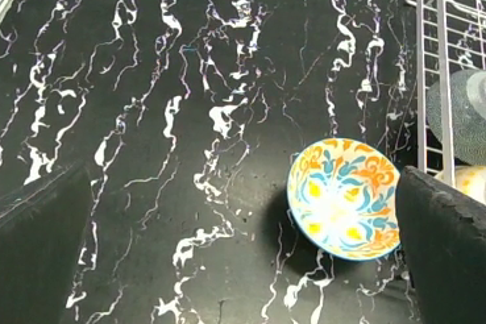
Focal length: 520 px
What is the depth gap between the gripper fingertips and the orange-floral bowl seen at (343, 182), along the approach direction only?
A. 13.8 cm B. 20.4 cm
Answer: B
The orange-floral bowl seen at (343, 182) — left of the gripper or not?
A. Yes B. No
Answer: B
